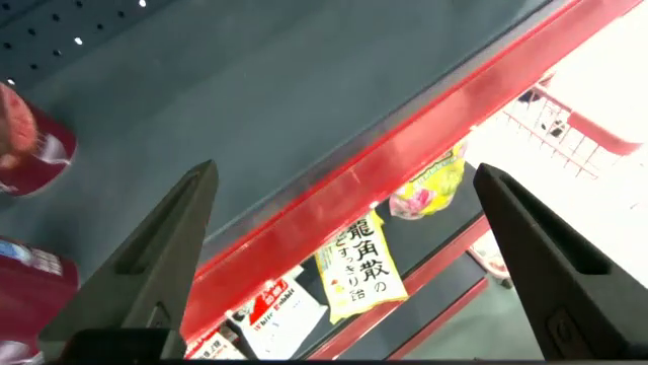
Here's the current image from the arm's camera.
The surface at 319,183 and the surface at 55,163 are 8.3 in apart.
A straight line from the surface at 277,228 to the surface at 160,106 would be 6.3 in long.
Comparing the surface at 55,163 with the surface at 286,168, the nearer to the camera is the surface at 286,168.
